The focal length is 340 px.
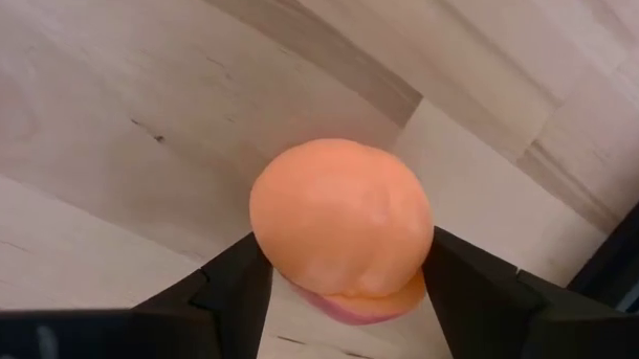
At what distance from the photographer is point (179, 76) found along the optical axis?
0.338 feet

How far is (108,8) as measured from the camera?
9.5cm

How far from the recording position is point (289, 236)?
0.081 m

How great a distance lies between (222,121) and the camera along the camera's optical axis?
0.357 ft

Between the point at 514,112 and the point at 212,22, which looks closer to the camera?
the point at 212,22

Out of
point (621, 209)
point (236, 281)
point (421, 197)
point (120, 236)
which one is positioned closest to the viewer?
point (236, 281)

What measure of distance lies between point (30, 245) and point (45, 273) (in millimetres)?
11

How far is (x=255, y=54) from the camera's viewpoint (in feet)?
0.343

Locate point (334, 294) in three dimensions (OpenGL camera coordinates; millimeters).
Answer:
(4, -29, -87)

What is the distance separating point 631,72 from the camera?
12.5 centimetres

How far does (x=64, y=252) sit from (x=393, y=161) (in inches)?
4.39

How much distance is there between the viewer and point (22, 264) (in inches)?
4.42

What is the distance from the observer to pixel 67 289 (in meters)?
0.117

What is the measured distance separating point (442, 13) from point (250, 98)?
6.7 cm

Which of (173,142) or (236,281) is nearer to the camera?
(236,281)

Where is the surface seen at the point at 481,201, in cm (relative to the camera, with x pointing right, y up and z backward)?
(6.3, -0.9, -13.2)

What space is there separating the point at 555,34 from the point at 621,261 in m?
0.103

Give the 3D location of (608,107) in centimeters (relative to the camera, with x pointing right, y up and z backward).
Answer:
(11.0, 2.8, -12.8)

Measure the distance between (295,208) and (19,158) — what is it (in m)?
0.089

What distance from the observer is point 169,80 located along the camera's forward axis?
103mm

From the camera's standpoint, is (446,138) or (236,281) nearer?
(236,281)

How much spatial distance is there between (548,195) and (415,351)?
8.7 cm

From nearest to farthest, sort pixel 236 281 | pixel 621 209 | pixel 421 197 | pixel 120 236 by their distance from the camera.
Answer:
pixel 236 281
pixel 421 197
pixel 120 236
pixel 621 209
